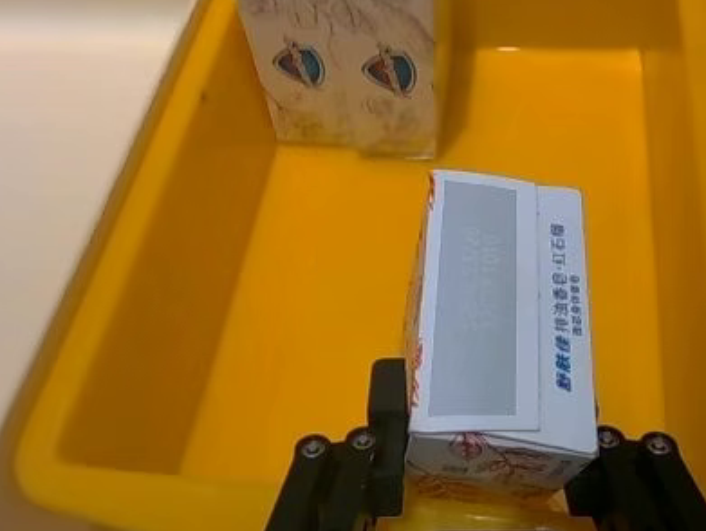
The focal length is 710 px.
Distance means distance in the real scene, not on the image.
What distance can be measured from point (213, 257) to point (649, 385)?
157 millimetres

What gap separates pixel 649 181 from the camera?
269 millimetres

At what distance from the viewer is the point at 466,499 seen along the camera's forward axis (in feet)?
0.516

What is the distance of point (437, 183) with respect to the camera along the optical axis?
157mm

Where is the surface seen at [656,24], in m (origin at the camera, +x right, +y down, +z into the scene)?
(0.123, -0.098, 0.273)

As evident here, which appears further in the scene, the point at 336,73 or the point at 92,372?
the point at 336,73

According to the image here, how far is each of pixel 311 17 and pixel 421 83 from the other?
0.045 m

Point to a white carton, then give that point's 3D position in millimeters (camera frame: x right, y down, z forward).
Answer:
(497, 326), at (29, 12, 143)

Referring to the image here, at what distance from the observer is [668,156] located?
0.238 m

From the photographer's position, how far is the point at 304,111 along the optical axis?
28.9 cm

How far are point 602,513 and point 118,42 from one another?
33.2cm

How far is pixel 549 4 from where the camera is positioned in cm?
29.5

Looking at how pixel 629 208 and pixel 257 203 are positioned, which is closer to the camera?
pixel 629 208

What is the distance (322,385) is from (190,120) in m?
0.101

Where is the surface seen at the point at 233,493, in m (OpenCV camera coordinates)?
(-0.027, 0.052, 0.168)

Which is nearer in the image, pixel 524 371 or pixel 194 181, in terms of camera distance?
pixel 524 371

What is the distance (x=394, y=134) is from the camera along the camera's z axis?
282mm

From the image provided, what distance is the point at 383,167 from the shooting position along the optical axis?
0.973ft

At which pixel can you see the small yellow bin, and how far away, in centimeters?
(219, 335), 26.6 centimeters
